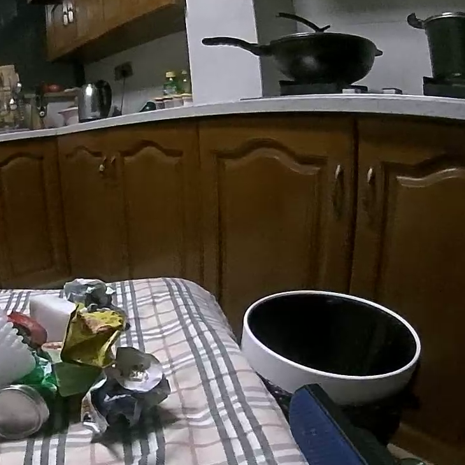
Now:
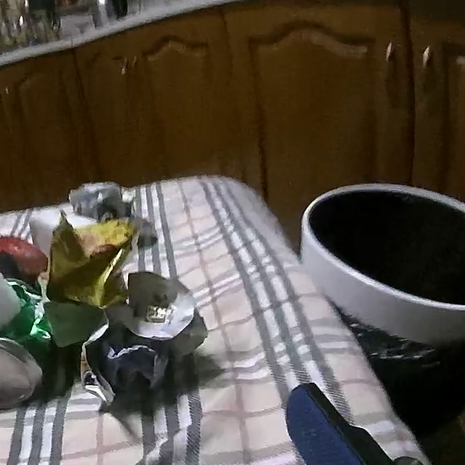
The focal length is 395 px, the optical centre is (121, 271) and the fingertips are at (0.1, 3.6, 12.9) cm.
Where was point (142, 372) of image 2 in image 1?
[124, 414]
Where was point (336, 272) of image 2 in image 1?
[266, 355]
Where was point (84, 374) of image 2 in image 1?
[83, 414]
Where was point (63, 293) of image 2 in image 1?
[71, 357]
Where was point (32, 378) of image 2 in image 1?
[41, 416]
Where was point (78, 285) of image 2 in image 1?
[82, 352]
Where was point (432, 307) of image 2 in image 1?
[332, 377]
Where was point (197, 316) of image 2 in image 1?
[164, 379]
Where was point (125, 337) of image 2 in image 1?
[114, 389]
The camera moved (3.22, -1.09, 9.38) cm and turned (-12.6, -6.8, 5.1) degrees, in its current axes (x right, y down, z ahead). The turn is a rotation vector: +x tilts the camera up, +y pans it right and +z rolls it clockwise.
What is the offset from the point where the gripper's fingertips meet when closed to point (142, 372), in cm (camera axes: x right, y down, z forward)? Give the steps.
Match in image 1: (124, 414)
Lens distortion: too large to triangulate
Estimated depth ≈ 19.5 cm
Right of the camera = (x - centre x) · depth / focal length = (142 - 121) · 19.5 / 395 = 1.0 cm
Down from the camera = (y - centre y) · depth / focal length = (372 - 271) · 19.5 / 395 = 5.0 cm
From the fingertips = (right, down, depth) - fingertips = (1.0, 5.0, 19.5) - (0.1, 3.6, 12.9) = (0.9, 1.4, 6.6) cm
Would the fingertips close on that exact spot? no
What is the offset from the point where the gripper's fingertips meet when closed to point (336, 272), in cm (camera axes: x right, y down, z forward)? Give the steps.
Match in image 1: (266, 355)
Lens distortion: too large to triangulate
Estimated depth ≈ 22.1 cm
Right of the camera ≈ 13.5 cm
Down from the camera ≈ 0.1 cm
From the fingertips = (right, down, depth) - fingertips = (13.5, 0.1, 22.1) - (0.1, 3.6, 12.9) = (13.4, -3.5, 9.2) cm
Would the fingertips close on that exact spot? no
